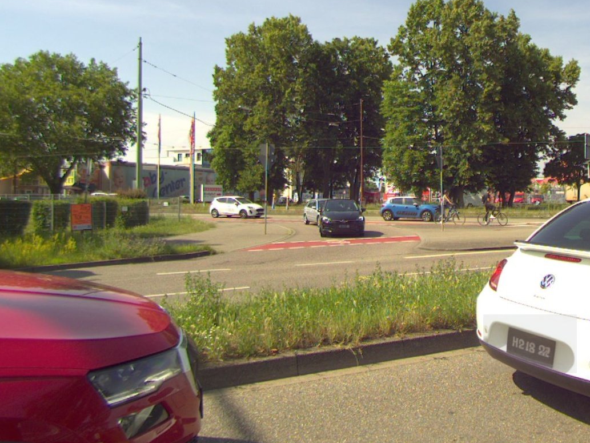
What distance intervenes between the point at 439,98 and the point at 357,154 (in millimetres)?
18425

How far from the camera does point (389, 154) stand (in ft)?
195

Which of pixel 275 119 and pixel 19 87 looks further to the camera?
pixel 19 87

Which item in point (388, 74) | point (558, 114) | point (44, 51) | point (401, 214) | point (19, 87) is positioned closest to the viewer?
point (401, 214)

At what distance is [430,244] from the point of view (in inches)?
630

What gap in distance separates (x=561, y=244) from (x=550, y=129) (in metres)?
60.8

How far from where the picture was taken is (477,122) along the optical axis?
52027mm

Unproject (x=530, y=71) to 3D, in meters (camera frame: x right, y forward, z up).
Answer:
(25.47, 57.43, 15.55)

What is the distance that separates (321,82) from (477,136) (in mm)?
22328

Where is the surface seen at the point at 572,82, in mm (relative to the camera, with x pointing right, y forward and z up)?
(30017, 56897, 14438)

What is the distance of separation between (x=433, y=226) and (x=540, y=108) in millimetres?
42425

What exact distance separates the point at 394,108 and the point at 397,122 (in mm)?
5117

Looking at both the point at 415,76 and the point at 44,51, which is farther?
the point at 44,51

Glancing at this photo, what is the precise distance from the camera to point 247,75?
65401mm

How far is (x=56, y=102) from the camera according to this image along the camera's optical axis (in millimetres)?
80708

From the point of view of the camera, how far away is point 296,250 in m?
15.5

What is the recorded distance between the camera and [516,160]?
59.5m

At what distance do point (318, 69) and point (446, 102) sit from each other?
19.8m

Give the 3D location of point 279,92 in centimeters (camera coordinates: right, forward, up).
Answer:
(-185, 6785, 1494)

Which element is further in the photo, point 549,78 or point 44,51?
point 44,51

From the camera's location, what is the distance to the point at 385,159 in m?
59.0

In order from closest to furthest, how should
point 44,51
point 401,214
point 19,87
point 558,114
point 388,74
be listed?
point 401,214
point 558,114
point 388,74
point 19,87
point 44,51

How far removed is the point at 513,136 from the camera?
6235 centimetres
